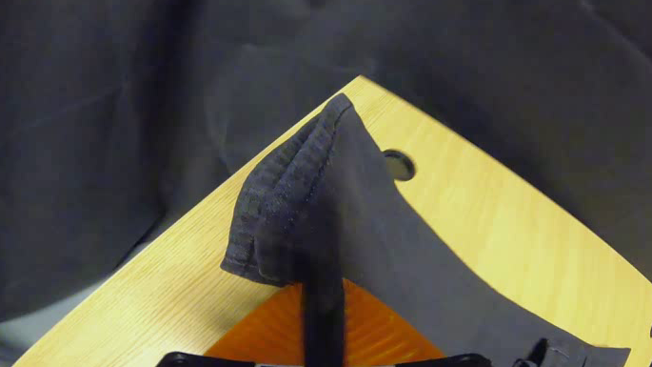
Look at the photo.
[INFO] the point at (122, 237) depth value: 67.3 centimeters
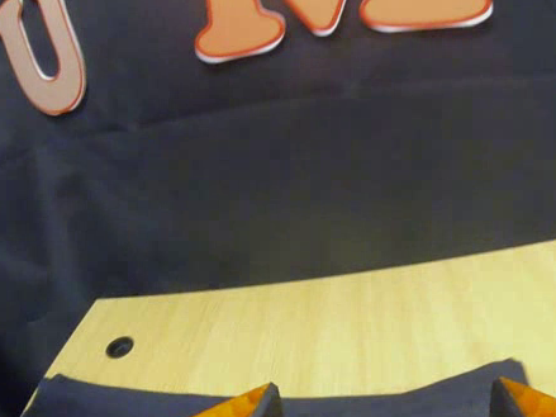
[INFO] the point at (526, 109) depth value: 43.0 centimeters
